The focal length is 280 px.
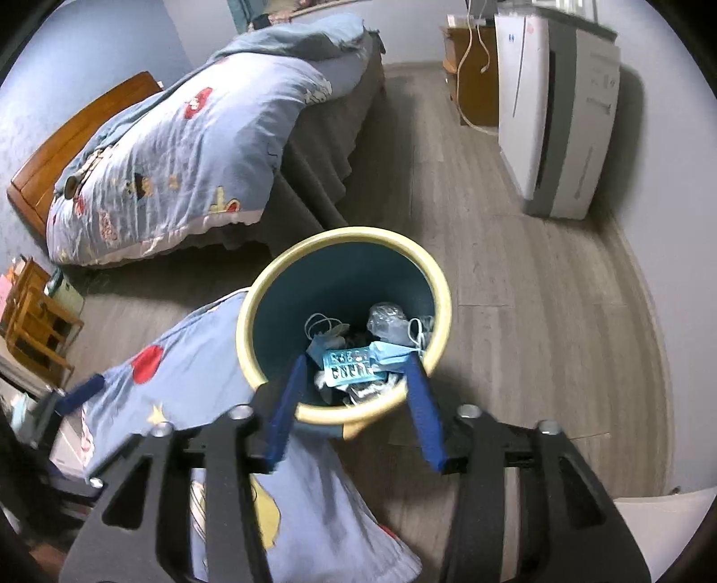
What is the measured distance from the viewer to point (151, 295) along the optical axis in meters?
0.858

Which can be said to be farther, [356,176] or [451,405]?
[356,176]

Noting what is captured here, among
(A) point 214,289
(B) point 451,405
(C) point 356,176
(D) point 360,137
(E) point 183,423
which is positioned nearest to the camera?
(B) point 451,405

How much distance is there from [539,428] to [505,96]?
959mm

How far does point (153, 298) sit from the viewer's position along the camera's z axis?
84.6 centimetres

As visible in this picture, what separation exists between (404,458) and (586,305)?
0.535 metres

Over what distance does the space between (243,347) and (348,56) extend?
2.776ft

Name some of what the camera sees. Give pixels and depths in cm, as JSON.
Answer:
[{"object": "cartoon-print blue quilt", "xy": [170, 148], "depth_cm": 41.6}, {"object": "wooden cabinet", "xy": [470, 76], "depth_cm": 81.3}]

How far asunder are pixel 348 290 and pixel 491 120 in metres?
1.138

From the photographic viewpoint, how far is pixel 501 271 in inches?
23.32

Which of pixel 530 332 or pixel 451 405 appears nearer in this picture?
pixel 451 405

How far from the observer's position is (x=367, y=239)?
0.375 metres

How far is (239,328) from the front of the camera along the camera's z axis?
1.081 feet

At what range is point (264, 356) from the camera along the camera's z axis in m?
0.343

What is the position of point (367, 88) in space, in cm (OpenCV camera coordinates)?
(5.8, -92.7, 98.9)

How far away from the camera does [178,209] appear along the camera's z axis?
472 mm

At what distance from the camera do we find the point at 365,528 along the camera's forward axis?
24.3 centimetres

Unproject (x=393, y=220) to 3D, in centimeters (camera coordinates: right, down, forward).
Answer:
(11.0, -20.9, 76.5)
